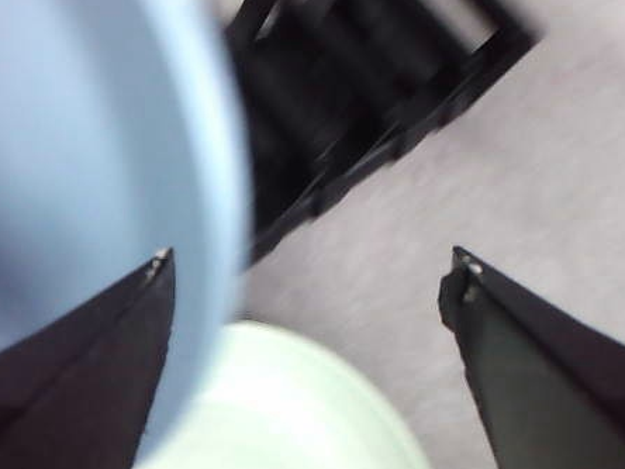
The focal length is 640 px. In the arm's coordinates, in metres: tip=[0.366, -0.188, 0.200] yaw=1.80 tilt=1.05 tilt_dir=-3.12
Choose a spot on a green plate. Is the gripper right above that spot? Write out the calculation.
Green plate: at (282, 409)
Going straight down, the gripper lands at: (169, 460)
Gap right in the image: about 0.046 m
Gap up in the image: about 0.023 m
Image right, in the arm's axes = (cos(yaw), sin(yaw)) = (cos(1.80), sin(1.80)) = (-0.227, 0.974)
Image up, in the arm's axes = (-sin(yaw), cos(yaw)) = (-0.974, -0.227)
Move = gap right * image right + gap up * image up = 0.046 * (-0.227, 0.974) + 0.023 * (-0.974, -0.227) = (-0.033, 0.040) m
Target = tip + move = (0.366, -0.188) + (-0.033, 0.040) = (0.333, -0.148) m
Length of the move = sqrt((-0.033)^2 + 0.040^2) = 0.052 m
Lined up (within 0.02 m)? 0.052 >= 0.02, so no
